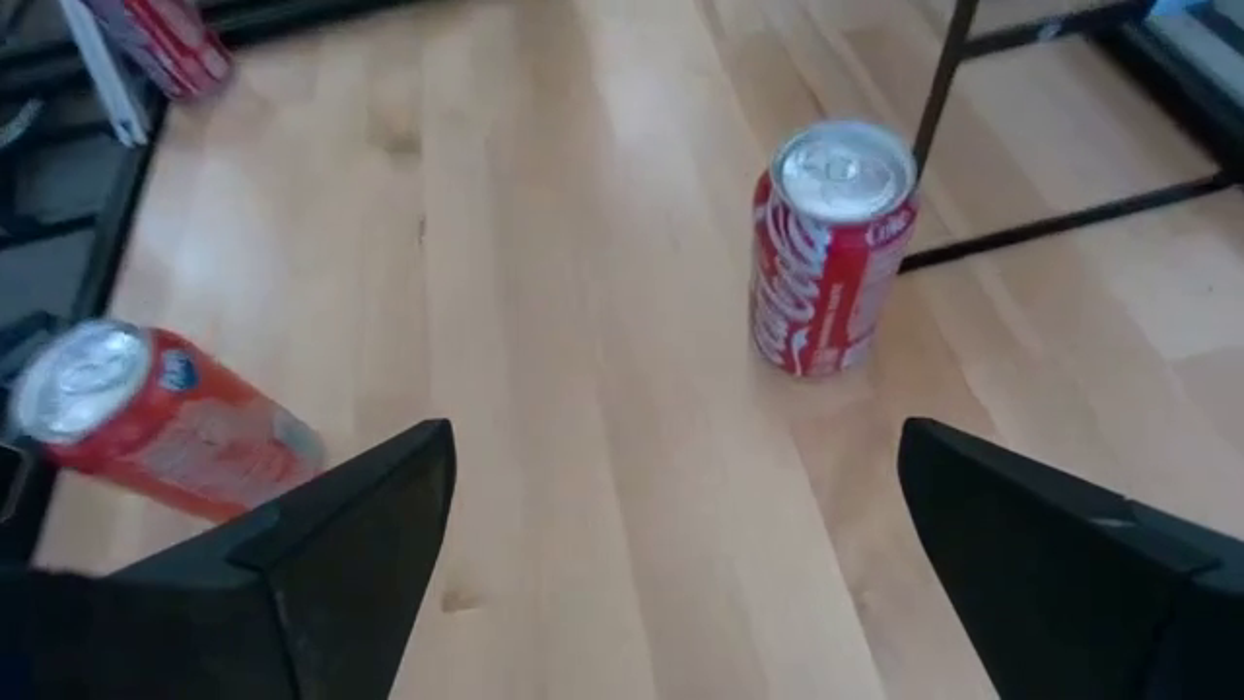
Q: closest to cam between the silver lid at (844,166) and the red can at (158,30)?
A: the silver lid
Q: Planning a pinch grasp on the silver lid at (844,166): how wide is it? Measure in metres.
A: ~0.053 m
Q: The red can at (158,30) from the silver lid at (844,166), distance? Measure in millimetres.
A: ~555 mm
